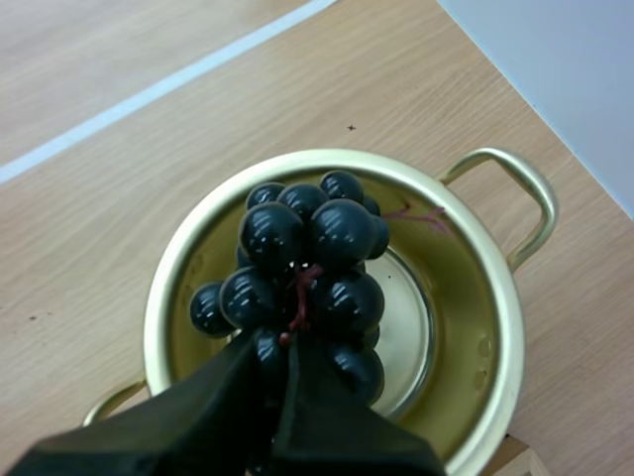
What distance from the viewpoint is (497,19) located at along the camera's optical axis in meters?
0.287

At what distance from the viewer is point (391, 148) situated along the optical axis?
0.267 metres

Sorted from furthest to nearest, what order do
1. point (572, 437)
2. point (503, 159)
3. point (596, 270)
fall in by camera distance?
point (596, 270), point (572, 437), point (503, 159)

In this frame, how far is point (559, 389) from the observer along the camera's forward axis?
0.735 ft

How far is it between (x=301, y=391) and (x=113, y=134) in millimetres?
269

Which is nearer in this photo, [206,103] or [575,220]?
[575,220]

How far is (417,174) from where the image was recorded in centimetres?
18.1

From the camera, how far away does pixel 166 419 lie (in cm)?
6.0

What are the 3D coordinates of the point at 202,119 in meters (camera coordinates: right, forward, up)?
(-0.085, 0.277, 0.089)

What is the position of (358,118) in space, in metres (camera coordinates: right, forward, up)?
(0.028, 0.274, 0.088)

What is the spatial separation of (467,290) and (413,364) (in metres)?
0.068

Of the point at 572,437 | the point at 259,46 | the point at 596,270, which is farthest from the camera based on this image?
the point at 259,46

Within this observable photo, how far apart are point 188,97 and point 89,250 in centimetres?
12.9

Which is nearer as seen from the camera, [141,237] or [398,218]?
[398,218]

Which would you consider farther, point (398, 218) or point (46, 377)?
point (46, 377)

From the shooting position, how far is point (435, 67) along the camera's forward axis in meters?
0.284

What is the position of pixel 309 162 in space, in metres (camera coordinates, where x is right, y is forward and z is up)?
(-0.005, 0.186, 0.039)

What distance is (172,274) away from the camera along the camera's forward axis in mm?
177

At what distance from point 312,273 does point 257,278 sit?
0.017 m

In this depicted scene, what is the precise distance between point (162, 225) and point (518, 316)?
21.6 centimetres

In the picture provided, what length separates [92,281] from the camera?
0.813 ft

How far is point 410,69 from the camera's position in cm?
28.4

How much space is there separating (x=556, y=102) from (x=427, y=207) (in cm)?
17.2
